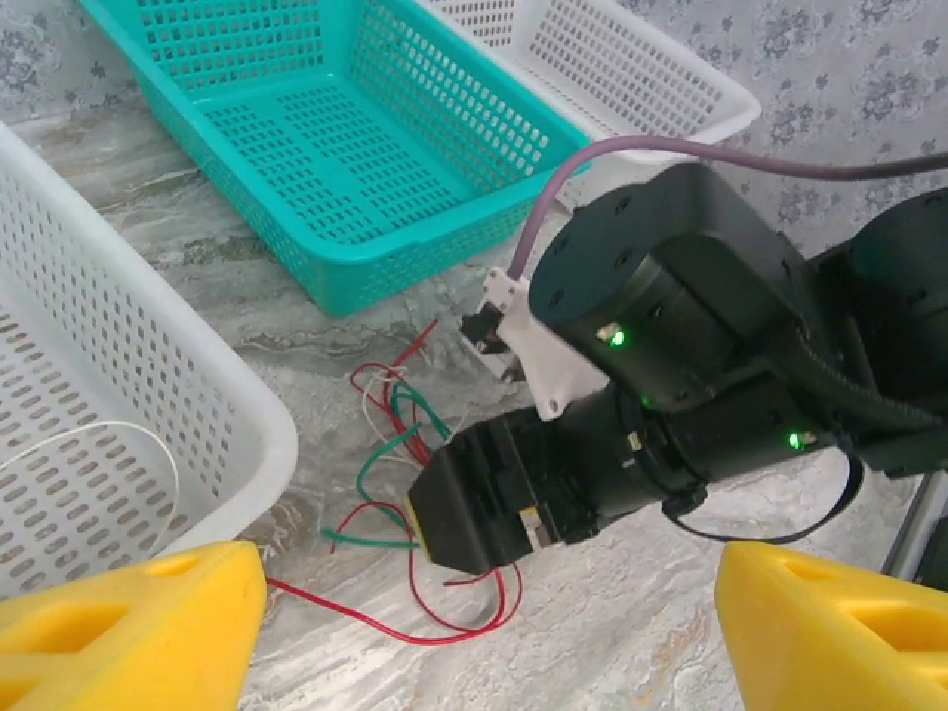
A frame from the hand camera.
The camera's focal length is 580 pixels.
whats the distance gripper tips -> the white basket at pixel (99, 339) 319 mm away.
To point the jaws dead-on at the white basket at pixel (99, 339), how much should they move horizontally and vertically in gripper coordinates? It's 218 mm to the left and 59 mm down in the gripper's frame.
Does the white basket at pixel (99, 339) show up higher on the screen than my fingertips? Yes.
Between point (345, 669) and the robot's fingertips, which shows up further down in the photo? Point (345, 669) is further down in the photo.
